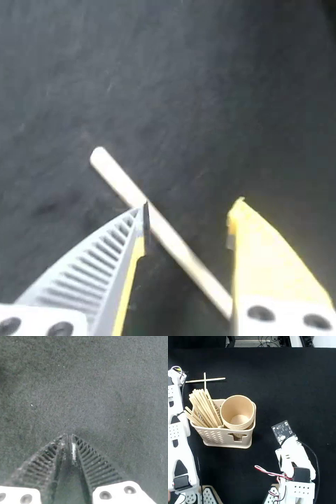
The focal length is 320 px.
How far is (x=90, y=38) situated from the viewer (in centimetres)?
12.9

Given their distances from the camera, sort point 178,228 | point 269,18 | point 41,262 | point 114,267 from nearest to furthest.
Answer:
1. point 114,267
2. point 41,262
3. point 178,228
4. point 269,18

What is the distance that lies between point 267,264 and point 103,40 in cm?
10.5

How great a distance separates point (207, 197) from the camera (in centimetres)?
15.1

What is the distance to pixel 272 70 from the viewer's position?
173 mm

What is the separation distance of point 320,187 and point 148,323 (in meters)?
0.120

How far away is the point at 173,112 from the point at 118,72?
0.098 ft

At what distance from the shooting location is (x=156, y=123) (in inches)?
5.56

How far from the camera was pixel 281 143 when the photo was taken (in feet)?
0.568

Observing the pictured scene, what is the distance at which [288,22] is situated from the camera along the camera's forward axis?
0.179 m

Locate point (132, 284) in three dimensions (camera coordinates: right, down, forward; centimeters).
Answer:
(-1.5, 4.9, 13.4)

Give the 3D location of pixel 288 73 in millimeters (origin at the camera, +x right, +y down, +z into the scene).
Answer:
(67, -53, 177)

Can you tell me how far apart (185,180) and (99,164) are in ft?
0.134

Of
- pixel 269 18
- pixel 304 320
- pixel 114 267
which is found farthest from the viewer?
pixel 269 18

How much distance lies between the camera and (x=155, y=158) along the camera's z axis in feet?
0.461

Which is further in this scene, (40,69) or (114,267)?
(40,69)

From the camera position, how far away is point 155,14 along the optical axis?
0.143 meters

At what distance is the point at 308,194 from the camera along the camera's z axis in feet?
0.590

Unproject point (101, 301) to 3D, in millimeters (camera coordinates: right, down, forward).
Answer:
(-17, 34, 83)

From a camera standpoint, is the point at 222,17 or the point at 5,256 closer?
the point at 5,256

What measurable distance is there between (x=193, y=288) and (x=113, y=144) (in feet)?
0.244

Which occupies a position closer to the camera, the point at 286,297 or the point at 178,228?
the point at 286,297

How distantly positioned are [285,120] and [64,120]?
0.117 meters
